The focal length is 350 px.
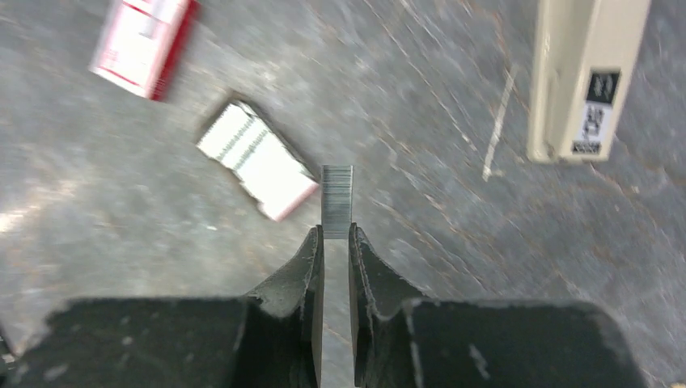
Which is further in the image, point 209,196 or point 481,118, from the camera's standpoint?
point 209,196

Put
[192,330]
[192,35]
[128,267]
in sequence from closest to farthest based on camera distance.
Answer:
[192,330]
[192,35]
[128,267]

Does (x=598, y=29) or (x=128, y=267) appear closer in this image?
(x=598, y=29)

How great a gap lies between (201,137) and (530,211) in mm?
214

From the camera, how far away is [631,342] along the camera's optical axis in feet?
0.713

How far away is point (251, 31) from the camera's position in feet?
0.712

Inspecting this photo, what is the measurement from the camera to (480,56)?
205mm

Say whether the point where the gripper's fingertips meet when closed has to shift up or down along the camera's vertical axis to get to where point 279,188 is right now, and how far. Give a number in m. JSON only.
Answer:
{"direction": "up", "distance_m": 0.021}

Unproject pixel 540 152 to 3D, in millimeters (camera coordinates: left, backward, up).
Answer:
(-115, -200, 25)

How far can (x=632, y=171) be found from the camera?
0.204 m

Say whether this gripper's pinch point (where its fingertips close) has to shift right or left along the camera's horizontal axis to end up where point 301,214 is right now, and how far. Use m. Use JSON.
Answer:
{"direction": "left", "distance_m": 0.025}

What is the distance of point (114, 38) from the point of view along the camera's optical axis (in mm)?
211

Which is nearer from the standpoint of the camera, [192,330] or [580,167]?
[192,330]

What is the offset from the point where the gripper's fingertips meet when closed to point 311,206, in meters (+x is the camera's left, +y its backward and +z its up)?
(0.018, -0.078, 0.009)

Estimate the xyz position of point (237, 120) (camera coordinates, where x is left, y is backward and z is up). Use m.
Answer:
(0.063, -0.213, 0.046)

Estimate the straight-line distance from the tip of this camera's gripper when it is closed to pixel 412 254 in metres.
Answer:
0.092

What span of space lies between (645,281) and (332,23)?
0.248 metres

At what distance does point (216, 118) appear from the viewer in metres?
0.227

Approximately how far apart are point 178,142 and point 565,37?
238 mm

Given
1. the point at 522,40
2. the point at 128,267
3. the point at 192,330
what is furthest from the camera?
the point at 128,267

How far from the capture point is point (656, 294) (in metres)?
0.212

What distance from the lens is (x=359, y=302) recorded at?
7.5cm

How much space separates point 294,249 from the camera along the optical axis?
233 millimetres

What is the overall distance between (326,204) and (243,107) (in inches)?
4.18

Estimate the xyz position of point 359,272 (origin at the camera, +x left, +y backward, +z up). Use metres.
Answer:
(-0.005, -0.095, -0.021)

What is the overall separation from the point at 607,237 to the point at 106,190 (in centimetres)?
32.8

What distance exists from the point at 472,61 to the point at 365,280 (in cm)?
17.0
